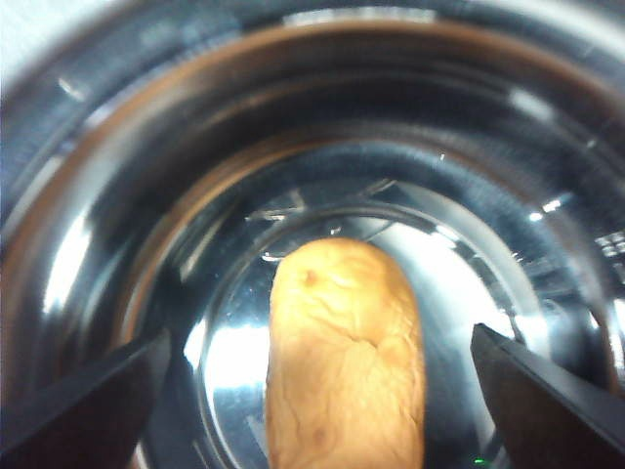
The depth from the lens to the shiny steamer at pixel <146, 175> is 0.14 metres.
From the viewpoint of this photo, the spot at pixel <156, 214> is 0.16 metres away.
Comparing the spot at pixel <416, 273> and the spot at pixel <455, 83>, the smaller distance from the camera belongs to the spot at pixel <455, 83>.
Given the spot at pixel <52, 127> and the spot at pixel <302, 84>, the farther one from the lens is the spot at pixel <302, 84>.
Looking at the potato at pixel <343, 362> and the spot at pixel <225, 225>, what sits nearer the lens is the potato at pixel <343, 362>.
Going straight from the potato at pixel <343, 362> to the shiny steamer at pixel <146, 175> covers 0.09 metres.
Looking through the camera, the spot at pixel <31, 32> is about 0.27 metres away.
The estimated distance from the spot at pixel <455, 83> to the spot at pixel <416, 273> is 0.08 metres.
